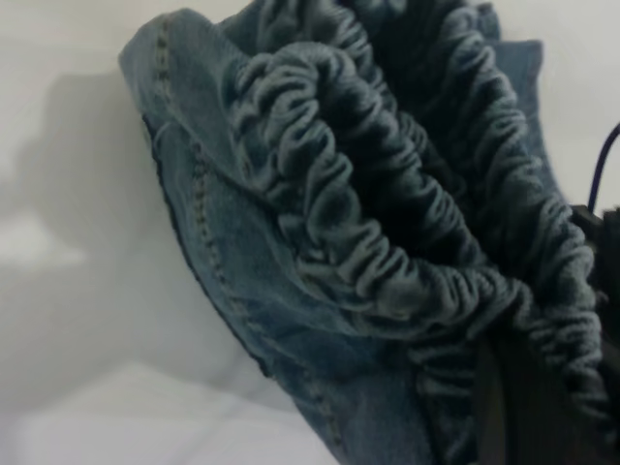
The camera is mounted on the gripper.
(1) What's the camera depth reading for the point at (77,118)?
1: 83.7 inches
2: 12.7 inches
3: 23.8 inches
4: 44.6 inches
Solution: 2
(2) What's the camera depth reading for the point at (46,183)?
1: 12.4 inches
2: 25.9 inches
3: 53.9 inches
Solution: 1
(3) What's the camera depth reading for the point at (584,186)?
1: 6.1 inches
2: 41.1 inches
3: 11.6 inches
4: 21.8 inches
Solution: 4
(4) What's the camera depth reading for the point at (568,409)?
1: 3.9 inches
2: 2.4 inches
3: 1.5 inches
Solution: 1
